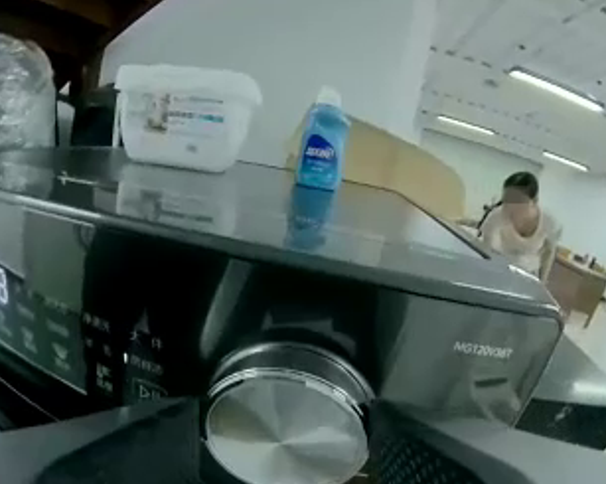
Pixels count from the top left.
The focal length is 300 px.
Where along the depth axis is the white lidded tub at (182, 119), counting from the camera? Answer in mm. Its depth is about 293 mm.
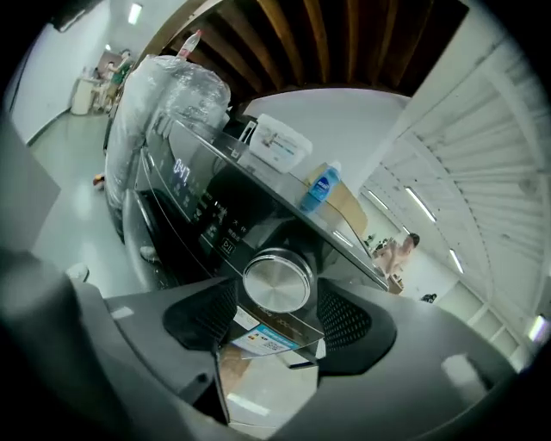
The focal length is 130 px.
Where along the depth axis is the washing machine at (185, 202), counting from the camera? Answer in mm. Its depth is about 146 mm.
